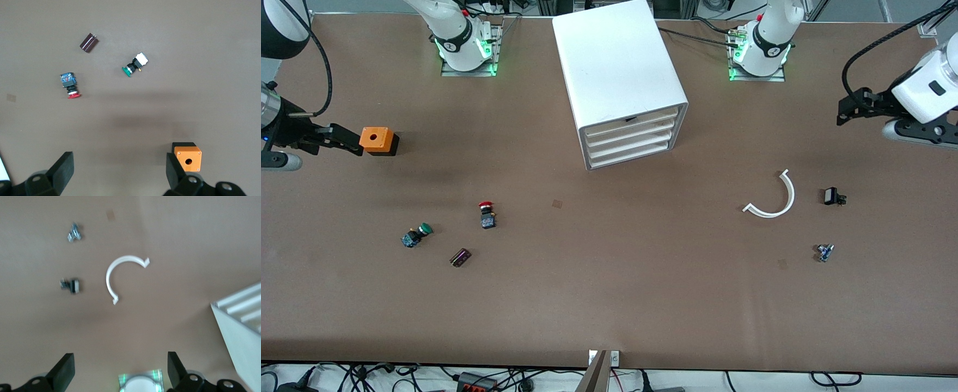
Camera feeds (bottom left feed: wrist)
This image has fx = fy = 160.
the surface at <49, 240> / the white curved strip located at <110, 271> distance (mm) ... 233
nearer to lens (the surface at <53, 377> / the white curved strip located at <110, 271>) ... surface at <53, 377>
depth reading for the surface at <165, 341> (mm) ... 644
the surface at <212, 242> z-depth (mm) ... 544
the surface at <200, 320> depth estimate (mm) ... 622
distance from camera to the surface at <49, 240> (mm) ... 534
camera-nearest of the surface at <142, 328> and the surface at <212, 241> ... surface at <212, 241>
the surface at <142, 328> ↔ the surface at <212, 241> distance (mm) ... 406
